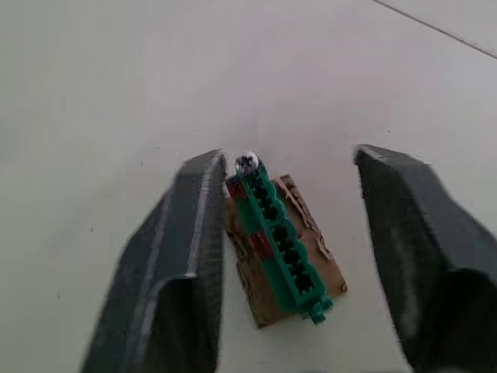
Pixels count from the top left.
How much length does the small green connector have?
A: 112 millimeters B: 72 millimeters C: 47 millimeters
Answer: C: 47 millimeters
